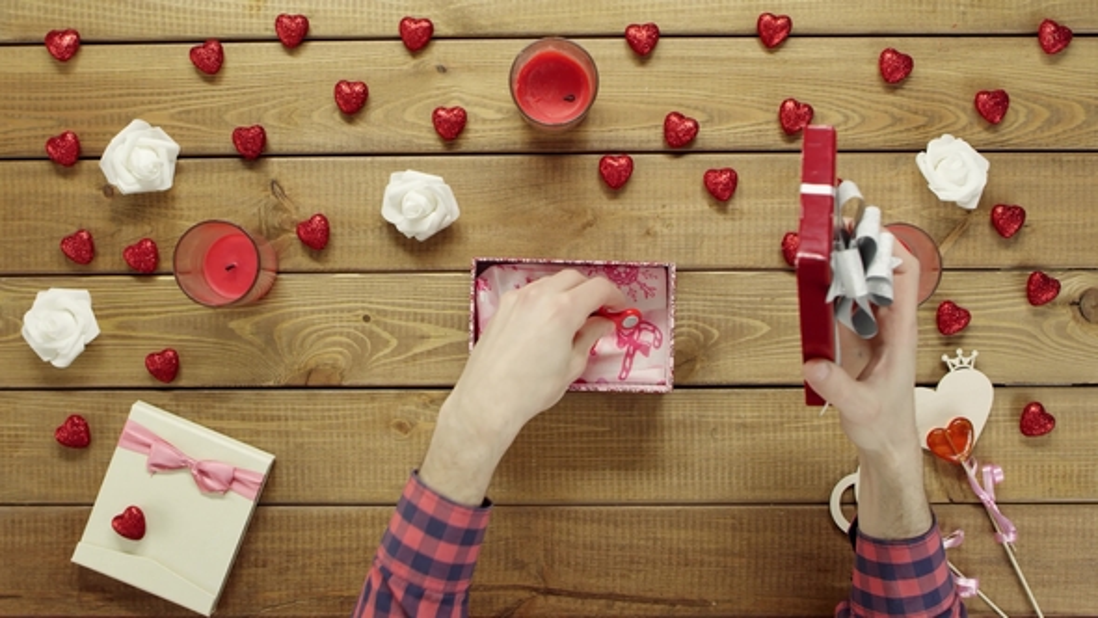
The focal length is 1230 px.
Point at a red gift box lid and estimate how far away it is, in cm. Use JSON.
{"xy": [816, 248], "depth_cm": 70.5}
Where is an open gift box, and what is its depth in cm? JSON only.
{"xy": [615, 349], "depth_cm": 96.5}
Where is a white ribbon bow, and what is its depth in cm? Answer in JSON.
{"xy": [860, 265], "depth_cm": 72.0}
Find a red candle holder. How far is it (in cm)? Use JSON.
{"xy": [224, 265], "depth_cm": 99.2}
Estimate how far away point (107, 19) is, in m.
1.01
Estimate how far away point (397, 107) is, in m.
1.00
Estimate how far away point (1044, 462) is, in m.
1.00
